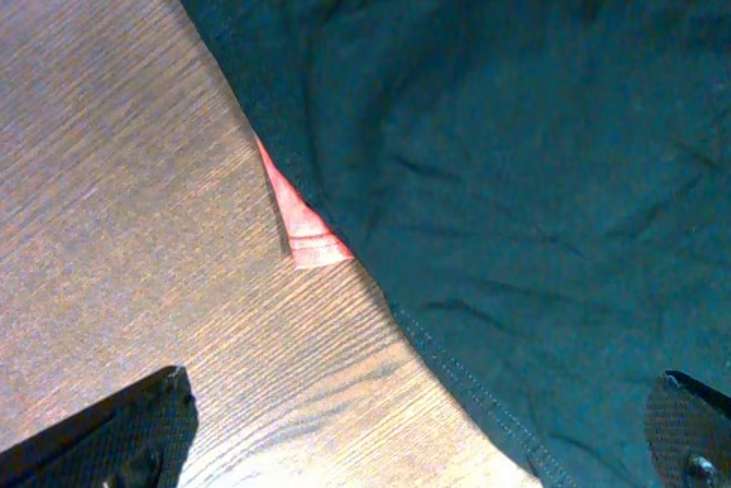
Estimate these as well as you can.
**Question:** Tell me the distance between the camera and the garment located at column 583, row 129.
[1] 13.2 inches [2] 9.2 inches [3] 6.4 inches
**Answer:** [2]

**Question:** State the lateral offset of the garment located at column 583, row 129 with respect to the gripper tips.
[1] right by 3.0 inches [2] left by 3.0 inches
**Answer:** [1]

